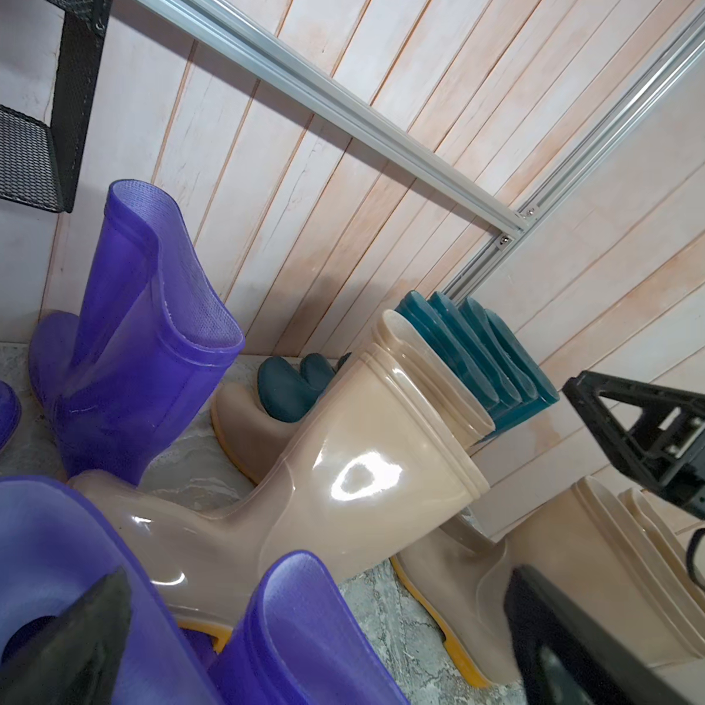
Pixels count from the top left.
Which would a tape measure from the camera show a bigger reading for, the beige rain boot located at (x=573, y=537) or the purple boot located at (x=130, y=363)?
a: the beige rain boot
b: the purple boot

a: the beige rain boot

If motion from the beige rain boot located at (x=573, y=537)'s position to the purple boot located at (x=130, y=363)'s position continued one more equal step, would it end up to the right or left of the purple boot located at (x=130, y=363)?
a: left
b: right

a: left

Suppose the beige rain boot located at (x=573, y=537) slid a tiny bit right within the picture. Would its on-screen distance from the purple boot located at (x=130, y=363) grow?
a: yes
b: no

a: yes

